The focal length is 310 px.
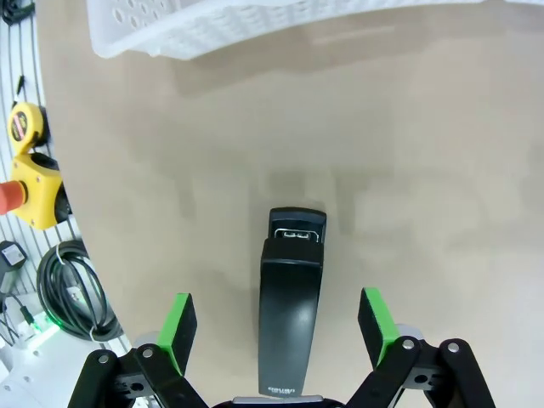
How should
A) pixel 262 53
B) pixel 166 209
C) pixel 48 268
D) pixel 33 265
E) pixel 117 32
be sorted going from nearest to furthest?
pixel 117 32 → pixel 262 53 → pixel 166 209 → pixel 48 268 → pixel 33 265

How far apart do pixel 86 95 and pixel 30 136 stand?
0.205 m

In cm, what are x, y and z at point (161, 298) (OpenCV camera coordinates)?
(-7.9, 6.3, 20.3)

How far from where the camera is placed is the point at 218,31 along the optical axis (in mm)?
122

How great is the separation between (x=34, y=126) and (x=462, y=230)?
441mm

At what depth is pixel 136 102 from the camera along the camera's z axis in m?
0.172

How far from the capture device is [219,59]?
0.161 metres

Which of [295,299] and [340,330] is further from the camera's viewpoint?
[340,330]

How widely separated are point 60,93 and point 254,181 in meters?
0.159

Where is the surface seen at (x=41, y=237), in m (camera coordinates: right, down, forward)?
(-0.340, 0.041, 0.363)

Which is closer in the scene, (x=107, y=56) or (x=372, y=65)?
(x=107, y=56)

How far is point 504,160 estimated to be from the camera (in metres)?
0.153

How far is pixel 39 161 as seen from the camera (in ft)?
1.039

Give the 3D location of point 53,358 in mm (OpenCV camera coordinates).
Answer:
(-301, 204, 311)

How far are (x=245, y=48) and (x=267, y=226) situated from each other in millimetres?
104

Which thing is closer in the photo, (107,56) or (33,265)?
(107,56)

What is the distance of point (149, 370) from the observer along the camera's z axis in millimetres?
84

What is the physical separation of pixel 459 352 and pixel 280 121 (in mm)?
140

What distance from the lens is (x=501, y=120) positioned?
5.81 inches

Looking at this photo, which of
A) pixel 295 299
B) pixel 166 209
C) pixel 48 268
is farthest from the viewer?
pixel 48 268

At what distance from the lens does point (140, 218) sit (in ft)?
0.622

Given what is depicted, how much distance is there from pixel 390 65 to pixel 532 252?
0.164 metres

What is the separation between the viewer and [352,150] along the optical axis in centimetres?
16.5
